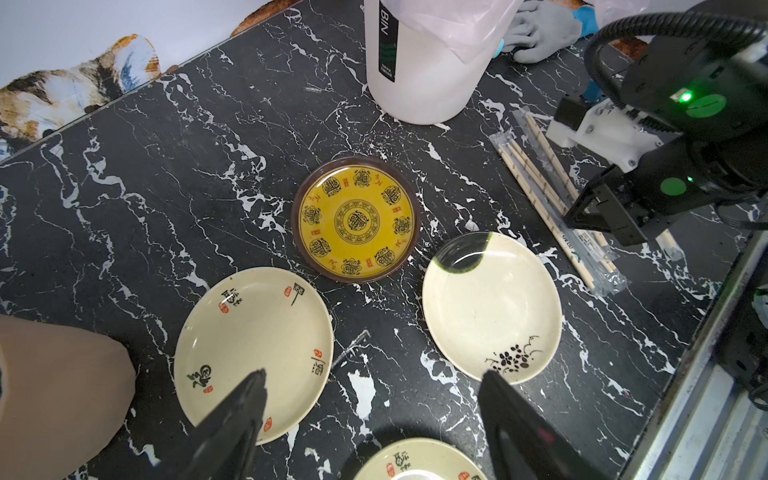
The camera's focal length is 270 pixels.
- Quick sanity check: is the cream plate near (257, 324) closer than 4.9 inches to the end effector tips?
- Nope.
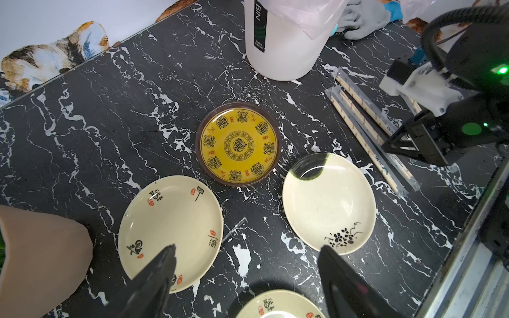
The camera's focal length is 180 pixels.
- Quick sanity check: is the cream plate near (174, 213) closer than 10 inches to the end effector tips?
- Yep.
